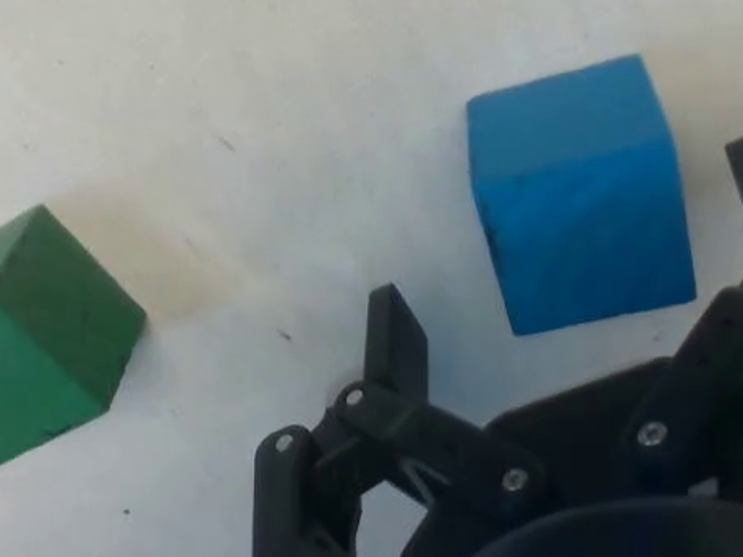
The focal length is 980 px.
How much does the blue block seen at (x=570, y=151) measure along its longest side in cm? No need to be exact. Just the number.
7
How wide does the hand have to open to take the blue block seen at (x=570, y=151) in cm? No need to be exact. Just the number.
5
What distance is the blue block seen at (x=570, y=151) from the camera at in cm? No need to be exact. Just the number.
24
